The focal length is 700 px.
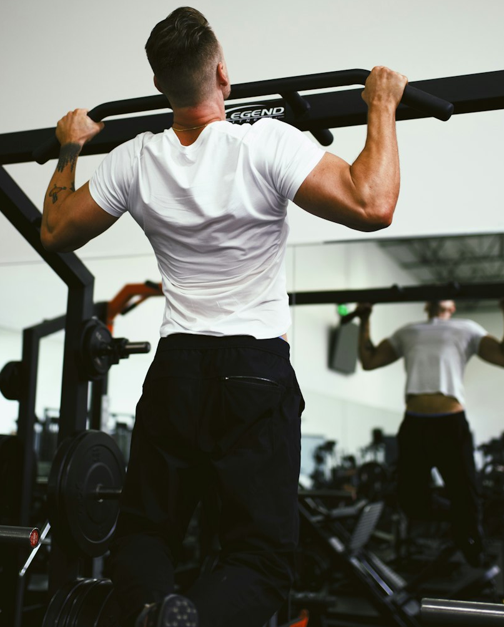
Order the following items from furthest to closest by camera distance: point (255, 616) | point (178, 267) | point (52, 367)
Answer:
point (52, 367) → point (178, 267) → point (255, 616)

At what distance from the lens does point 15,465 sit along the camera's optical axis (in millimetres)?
2422

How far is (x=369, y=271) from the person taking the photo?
3880mm

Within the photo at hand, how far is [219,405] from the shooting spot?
46.7 inches

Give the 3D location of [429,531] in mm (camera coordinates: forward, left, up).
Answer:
(6629, -1698, -2081)

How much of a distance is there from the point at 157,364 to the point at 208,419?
152 millimetres

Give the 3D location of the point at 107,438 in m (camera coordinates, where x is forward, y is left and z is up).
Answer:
(2.12, 0.44, -0.38)

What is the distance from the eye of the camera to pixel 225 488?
1141mm

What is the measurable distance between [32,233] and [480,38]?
208cm

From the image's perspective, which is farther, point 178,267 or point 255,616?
point 178,267

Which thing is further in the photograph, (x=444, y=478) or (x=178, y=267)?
(x=444, y=478)

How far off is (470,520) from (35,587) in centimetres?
256

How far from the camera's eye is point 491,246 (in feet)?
12.7

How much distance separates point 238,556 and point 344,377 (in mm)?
3174

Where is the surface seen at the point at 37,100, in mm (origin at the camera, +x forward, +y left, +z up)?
(3556, 1087, 1082)

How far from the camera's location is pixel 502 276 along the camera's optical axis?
148 inches

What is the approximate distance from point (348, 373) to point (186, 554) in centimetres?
156

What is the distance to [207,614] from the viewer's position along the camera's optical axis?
40.0 inches

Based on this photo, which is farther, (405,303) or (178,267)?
(405,303)

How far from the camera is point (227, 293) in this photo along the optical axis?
4.16 feet

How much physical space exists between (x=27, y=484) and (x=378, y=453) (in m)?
3.01

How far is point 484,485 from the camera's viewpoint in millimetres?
4587

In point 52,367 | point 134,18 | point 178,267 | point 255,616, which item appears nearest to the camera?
point 255,616
